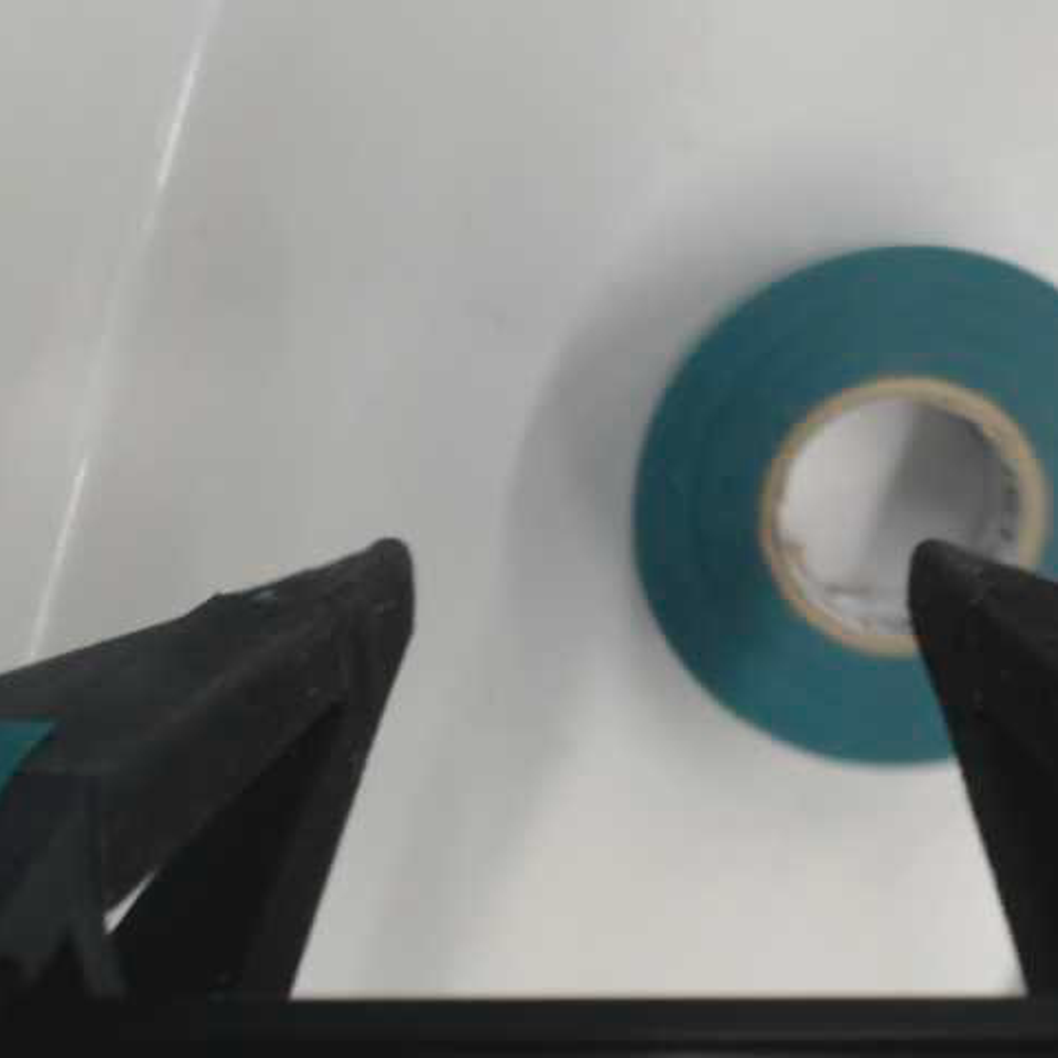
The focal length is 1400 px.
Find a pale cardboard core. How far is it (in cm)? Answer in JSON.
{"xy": [898, 463], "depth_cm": 19.7}
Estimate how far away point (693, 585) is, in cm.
18.4
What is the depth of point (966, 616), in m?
0.145
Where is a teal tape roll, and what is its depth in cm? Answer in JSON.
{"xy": [953, 318], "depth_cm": 17.6}
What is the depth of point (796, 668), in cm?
18.7
